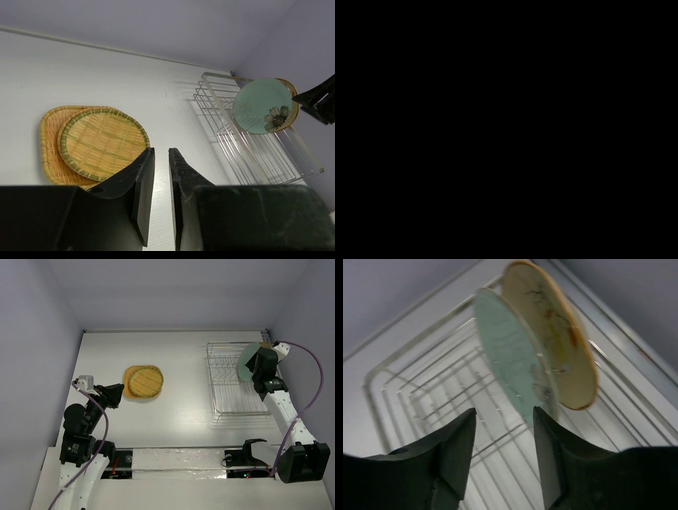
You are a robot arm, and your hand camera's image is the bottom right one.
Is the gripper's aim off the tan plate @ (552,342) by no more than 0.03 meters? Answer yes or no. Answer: No.
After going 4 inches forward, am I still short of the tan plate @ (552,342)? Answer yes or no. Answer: Yes.
